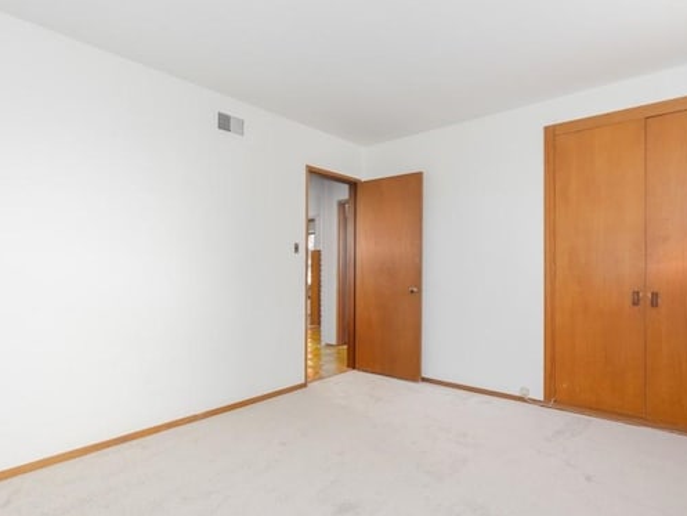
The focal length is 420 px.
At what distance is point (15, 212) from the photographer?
2326mm

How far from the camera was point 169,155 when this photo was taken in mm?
3065

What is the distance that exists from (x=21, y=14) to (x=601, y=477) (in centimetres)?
410

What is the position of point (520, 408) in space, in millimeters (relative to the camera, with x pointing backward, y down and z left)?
(-3502, 1244, -1455)

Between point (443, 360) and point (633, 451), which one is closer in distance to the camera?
point (633, 451)

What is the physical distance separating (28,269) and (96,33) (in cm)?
145

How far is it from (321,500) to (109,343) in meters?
1.68

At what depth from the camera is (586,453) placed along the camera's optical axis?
8.73 ft

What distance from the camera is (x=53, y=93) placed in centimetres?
249

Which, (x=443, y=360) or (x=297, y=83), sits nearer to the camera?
(x=297, y=83)

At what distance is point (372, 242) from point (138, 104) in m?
2.65

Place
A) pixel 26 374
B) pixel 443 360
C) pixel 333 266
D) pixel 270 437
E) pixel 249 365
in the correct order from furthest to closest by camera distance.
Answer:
pixel 333 266 → pixel 443 360 → pixel 249 365 → pixel 270 437 → pixel 26 374

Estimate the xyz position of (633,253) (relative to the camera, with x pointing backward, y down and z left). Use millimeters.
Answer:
(-3247, -27, -2171)

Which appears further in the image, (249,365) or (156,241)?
(249,365)

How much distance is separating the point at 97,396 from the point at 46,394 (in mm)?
293

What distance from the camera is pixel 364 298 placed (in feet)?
15.7

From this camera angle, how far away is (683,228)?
10.0ft

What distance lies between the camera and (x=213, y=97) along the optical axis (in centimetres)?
338

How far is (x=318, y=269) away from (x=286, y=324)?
3.25 m

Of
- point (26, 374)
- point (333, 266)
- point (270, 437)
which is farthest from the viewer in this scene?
point (333, 266)

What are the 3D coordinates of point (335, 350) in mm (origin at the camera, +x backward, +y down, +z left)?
(-5861, 1294, 120)

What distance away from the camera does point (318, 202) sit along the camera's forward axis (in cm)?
657

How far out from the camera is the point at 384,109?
3.82 metres
